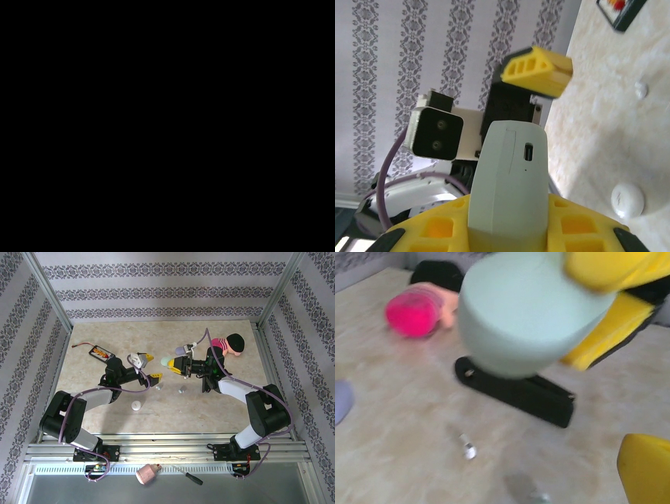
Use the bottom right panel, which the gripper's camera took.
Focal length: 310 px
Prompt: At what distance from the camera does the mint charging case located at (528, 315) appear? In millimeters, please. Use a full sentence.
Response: The depth of the mint charging case located at (528, 315) is 87 millimeters.

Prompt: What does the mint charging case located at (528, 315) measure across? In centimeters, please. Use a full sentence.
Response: To fit around the mint charging case located at (528, 315), the fingers should spread 4.0 centimeters.

